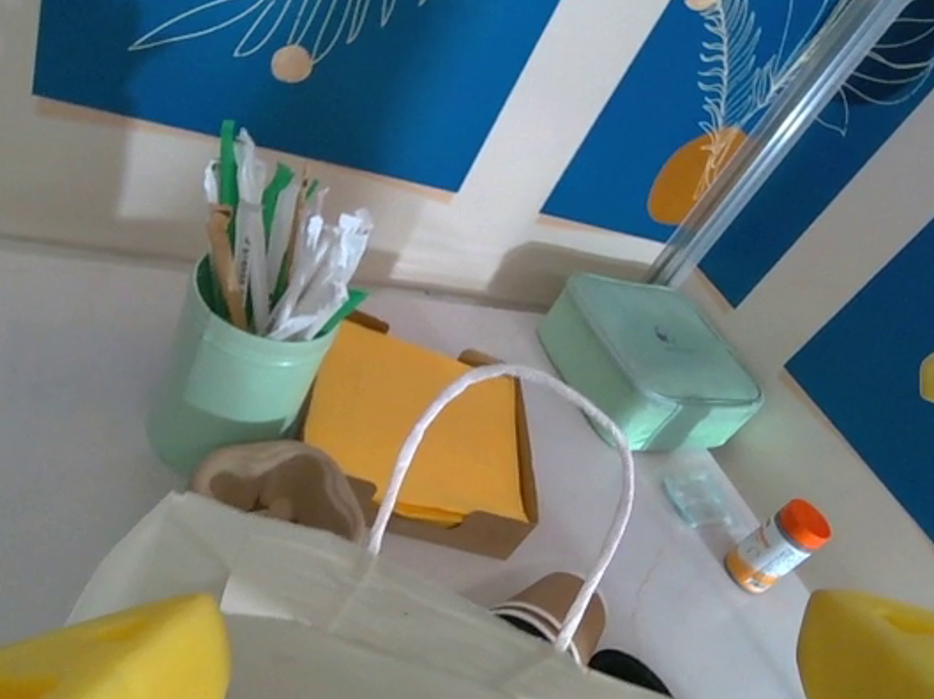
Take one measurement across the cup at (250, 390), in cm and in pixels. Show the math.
Real size ≈ 9.6 cm
Opposite edges: (172, 354), (298, 412)
Size in pixels = √((298 - 172)² + (412 - 354)²) = 139 px
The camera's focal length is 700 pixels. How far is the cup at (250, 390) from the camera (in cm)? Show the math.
Depth = focal length × real size / size in pixels = 700 × 9.6 / 139 = 48.3 cm
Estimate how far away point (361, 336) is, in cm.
67.2
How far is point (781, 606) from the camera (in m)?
0.77
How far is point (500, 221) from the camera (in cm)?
87.1
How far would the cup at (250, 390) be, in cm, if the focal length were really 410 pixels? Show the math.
Depth = focal length × real size / size in pixels = 410 × 9.6 / 139 = 28.3 cm
